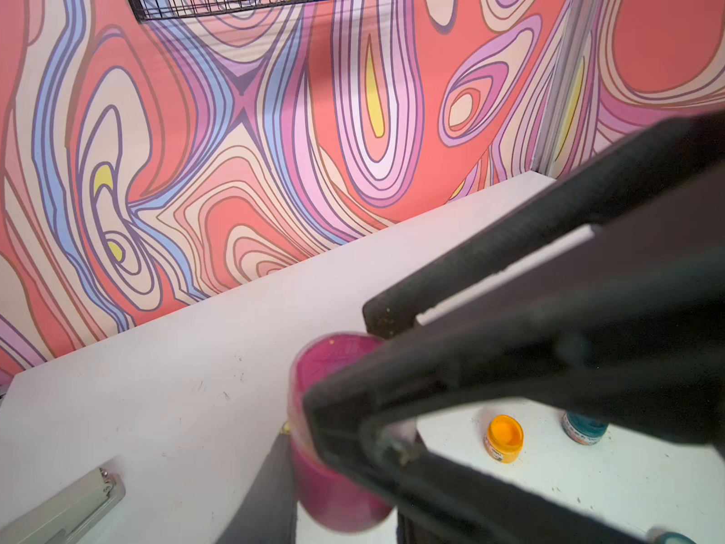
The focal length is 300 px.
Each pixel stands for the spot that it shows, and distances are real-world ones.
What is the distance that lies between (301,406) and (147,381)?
1.540 ft

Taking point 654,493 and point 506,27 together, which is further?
point 506,27

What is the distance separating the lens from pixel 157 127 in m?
0.405

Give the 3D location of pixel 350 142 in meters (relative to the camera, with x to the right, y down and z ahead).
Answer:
(-0.023, -0.221, 0.553)

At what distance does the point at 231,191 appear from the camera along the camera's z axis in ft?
1.616

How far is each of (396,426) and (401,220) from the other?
2.116 feet

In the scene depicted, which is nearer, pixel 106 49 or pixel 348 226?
pixel 106 49

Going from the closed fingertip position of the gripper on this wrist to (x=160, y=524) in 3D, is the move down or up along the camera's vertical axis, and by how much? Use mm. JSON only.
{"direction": "down", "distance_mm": 189}

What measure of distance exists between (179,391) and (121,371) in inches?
4.55

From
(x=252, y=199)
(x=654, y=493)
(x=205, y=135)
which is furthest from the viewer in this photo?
(x=252, y=199)

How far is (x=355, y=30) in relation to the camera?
470 mm

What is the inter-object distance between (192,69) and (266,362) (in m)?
0.390

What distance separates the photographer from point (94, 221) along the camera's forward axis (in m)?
0.419

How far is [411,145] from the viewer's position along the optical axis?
2.025ft

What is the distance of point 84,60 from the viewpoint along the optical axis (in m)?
0.339

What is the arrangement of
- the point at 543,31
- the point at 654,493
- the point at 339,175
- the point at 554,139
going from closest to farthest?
the point at 654,493
the point at 339,175
the point at 543,31
the point at 554,139

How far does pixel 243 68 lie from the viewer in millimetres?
421

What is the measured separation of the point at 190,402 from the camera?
1.286 ft

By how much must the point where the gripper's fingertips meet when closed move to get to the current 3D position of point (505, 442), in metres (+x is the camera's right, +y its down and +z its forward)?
(0.148, 0.110, 0.221)

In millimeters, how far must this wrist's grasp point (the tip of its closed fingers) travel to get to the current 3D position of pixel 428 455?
37

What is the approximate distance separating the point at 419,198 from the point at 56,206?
0.628 m

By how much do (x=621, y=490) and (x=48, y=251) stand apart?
0.729 metres

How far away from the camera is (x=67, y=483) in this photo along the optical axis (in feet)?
1.084

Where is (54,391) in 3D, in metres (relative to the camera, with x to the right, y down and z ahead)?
(-0.454, 0.164, 0.423)

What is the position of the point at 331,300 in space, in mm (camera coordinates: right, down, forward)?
(-52, 45, 511)

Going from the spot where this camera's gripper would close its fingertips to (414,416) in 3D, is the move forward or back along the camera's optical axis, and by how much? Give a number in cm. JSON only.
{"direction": "back", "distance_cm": 2.7}

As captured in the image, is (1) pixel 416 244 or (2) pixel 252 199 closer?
(2) pixel 252 199
